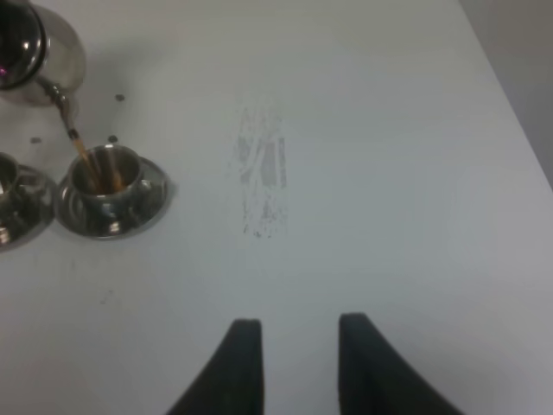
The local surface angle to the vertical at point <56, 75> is 3°.
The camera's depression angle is 51°.
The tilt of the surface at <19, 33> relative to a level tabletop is 45°.
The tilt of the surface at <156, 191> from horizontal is 40°.
